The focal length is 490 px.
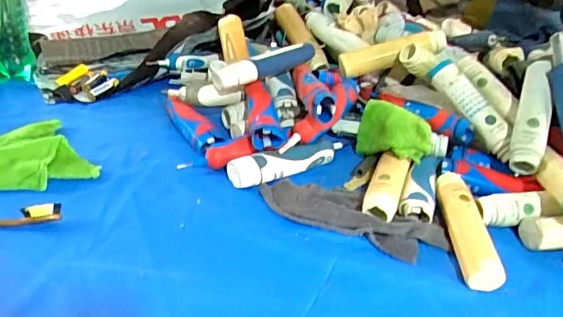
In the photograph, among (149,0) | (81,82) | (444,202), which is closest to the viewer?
(444,202)

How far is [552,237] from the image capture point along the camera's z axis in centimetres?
46.8

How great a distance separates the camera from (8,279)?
393mm

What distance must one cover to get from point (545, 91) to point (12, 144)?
0.580m

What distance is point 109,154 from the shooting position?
542 mm

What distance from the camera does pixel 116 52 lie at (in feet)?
2.360

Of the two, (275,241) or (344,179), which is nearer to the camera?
(275,241)

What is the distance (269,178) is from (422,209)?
0.526 ft

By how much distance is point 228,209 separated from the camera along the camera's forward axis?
0.484m

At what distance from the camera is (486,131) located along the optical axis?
563 millimetres

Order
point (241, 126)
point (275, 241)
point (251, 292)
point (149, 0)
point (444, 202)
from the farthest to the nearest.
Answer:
1. point (149, 0)
2. point (241, 126)
3. point (444, 202)
4. point (275, 241)
5. point (251, 292)

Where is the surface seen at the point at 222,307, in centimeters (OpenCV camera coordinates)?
(-4.8, 12.0, 39.3)

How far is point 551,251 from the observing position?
19.09 inches

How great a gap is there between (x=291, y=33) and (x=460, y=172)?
34.6cm

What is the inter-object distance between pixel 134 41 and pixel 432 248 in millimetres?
528

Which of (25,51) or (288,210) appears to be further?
(25,51)

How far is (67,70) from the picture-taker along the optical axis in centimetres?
66.7

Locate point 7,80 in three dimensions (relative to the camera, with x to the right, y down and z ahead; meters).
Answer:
(-0.370, -0.106, 0.660)

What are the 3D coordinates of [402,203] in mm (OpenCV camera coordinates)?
(123, 46, 495)

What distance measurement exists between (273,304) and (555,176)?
320mm

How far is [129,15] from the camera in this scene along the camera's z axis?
800mm

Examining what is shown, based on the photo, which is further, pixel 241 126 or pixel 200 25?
pixel 200 25

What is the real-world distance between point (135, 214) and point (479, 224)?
0.329 m
